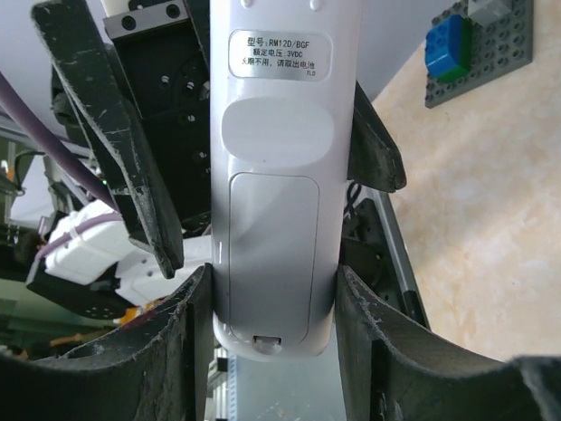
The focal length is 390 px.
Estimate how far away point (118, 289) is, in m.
0.449
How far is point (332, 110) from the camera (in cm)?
11.2
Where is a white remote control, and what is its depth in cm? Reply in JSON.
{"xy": [283, 41], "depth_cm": 10.5}
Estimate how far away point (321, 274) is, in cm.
13.1
